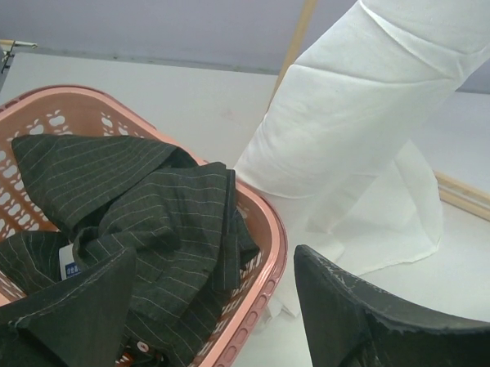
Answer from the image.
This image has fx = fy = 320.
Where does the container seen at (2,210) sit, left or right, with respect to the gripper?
left
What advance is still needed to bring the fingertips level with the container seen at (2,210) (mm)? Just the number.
136
